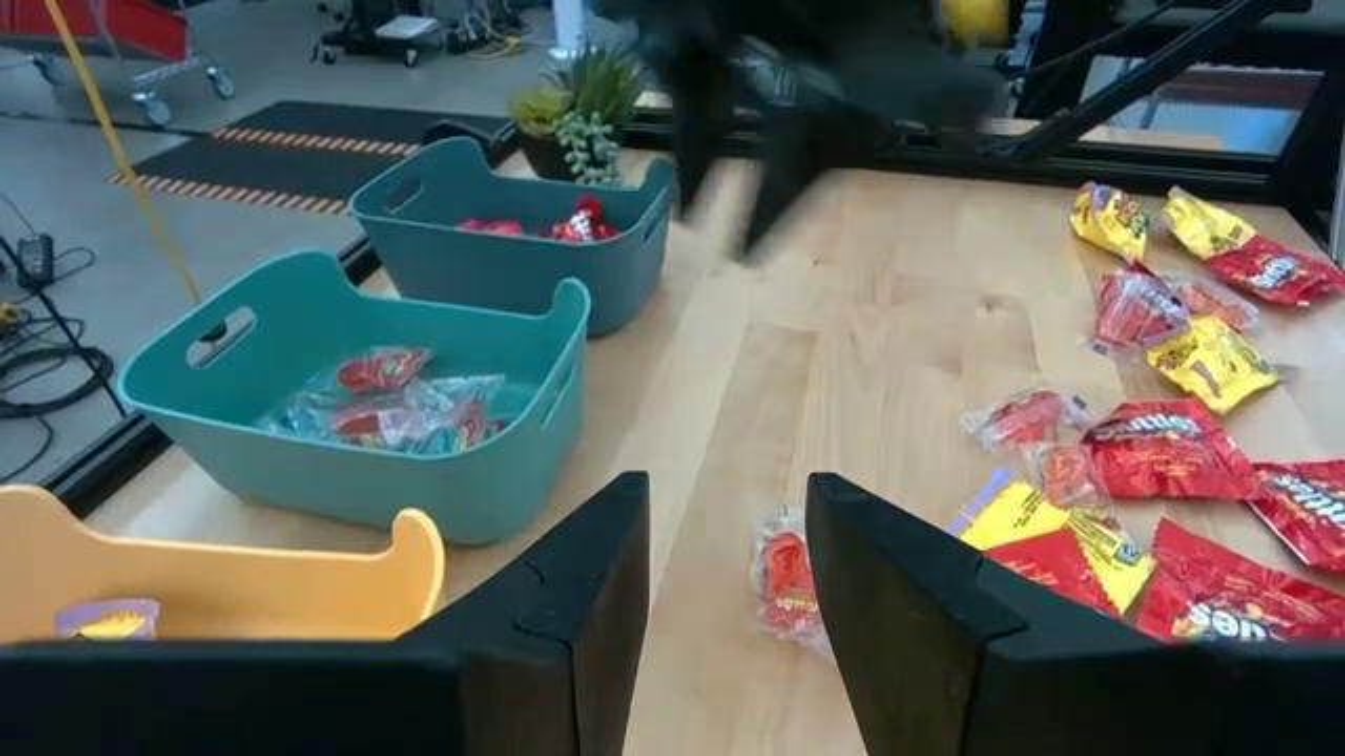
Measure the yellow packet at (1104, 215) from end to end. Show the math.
Physical size ≈ 6.0 cm
Edges: (1074, 202), (1147, 235)
Apparent size = √((1147 - 1074)² + (235 - 202)²) = 80 px
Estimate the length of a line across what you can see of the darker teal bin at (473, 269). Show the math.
Physical size ≈ 19.6 cm
Edges: (360, 219), (663, 251)
Apparent size = √((663 - 360)² + (251 - 219)²) = 305 px
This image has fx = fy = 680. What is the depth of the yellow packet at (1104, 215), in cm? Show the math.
Depth = focal length × physical size / apparent size = 680 × 6.0 / 80 = 51.0 cm
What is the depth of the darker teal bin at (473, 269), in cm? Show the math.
Depth = focal length × physical size / apparent size = 680 × 19.6 / 305 = 43.7 cm
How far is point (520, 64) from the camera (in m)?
3.899
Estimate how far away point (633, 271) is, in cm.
43.9
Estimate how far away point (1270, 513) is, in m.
0.329
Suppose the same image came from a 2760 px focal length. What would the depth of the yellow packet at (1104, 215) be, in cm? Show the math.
Depth = focal length × physical size / apparent size = 2760 × 6.0 / 80 = 207.0 cm
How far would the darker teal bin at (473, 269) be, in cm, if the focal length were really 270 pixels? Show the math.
Depth = focal length × physical size / apparent size = 270 × 19.6 / 305 = 17.4 cm
